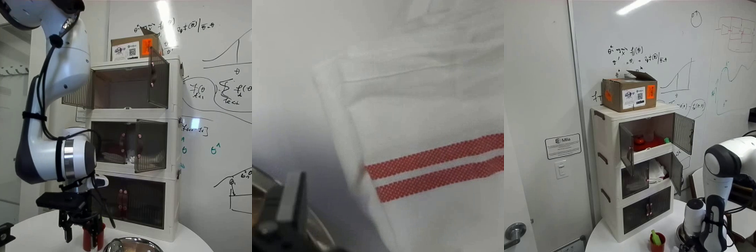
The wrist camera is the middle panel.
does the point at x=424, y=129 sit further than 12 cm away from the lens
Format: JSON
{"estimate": true}
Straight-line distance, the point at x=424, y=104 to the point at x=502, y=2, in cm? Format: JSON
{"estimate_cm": 6.6}
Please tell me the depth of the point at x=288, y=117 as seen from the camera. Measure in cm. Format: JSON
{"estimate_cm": 25.6}
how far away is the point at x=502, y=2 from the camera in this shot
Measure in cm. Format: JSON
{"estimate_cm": 21.8}
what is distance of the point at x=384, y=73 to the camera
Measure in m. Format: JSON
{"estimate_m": 0.233}
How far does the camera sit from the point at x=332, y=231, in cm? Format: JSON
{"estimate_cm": 28.7}
